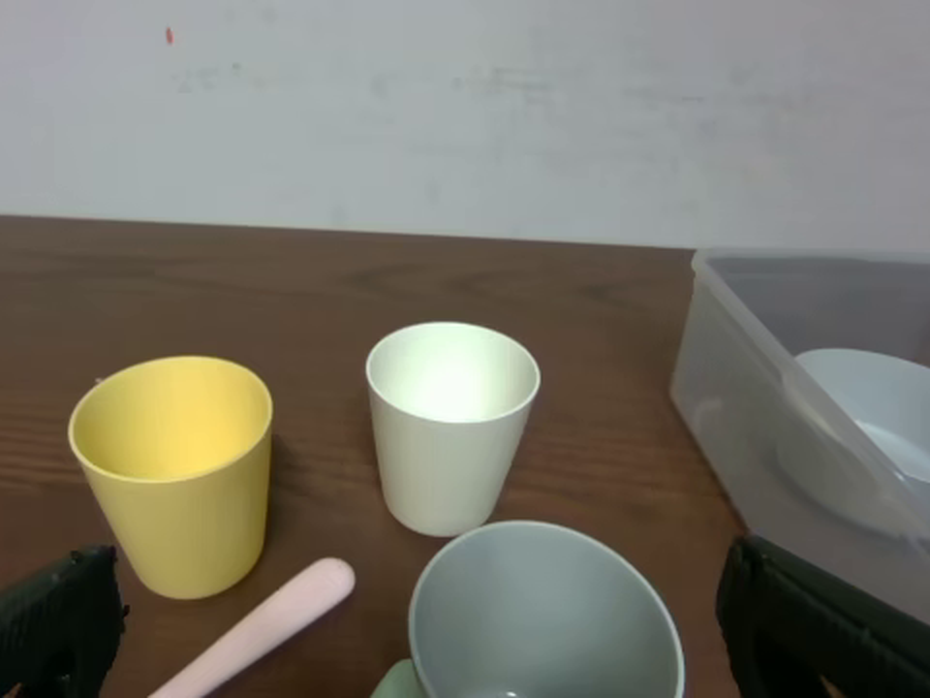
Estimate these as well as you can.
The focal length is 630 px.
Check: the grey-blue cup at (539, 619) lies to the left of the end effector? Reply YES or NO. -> NO
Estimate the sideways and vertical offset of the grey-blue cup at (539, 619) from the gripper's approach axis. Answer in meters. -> Right by 0.047 meters and down by 0.109 meters
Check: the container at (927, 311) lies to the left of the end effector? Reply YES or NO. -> NO
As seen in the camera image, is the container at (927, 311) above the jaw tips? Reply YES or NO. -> YES
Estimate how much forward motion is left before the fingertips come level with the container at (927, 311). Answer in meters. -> Approximately 0.281 meters
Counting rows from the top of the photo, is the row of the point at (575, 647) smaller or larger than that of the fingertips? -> Larger
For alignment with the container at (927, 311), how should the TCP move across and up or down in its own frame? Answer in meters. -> Right by 0.316 meters and down by 0.073 meters
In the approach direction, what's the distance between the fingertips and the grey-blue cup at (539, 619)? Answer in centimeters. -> Approximately 8.5 centimeters
